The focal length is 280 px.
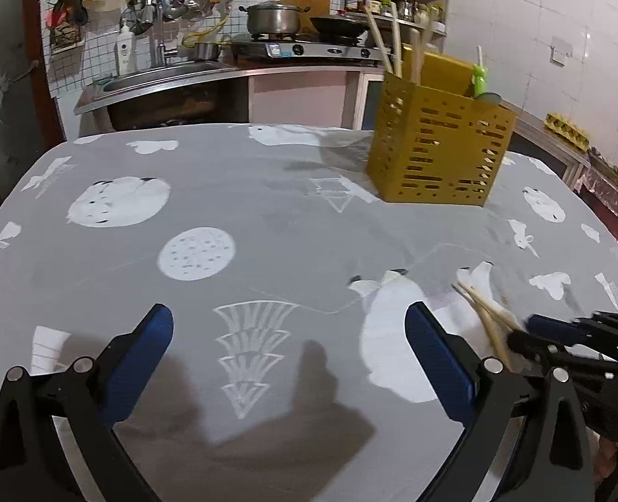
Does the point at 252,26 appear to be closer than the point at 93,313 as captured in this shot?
No

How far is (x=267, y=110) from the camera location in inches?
40.11

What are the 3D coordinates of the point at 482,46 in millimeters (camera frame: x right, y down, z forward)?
(1164, -1266, 1198)

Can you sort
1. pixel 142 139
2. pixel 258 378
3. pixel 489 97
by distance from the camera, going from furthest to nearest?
pixel 142 139 > pixel 489 97 > pixel 258 378

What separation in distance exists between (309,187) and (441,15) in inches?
78.68

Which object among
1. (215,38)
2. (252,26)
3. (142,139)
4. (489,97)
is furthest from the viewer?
(215,38)

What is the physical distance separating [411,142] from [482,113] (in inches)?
3.58

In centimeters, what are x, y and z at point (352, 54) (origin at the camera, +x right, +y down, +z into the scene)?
(22.5, -92.5, 110.5)

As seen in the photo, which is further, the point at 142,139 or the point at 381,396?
the point at 142,139

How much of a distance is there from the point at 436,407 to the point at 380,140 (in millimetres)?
265

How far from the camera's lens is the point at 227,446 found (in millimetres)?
119

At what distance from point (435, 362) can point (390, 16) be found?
1.993 meters

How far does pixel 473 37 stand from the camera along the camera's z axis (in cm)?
121.1

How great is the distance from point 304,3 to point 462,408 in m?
1.870

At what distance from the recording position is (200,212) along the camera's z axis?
9.64 inches

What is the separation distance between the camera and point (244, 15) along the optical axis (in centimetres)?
107.6

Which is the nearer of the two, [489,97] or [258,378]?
[258,378]

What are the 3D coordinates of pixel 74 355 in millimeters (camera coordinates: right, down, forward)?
(-151, 74, 129)

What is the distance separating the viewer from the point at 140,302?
17.1 centimetres

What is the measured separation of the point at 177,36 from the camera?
94.5cm

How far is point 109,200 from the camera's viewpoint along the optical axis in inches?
9.45

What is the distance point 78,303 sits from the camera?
0.511ft

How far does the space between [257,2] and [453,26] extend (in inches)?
51.10
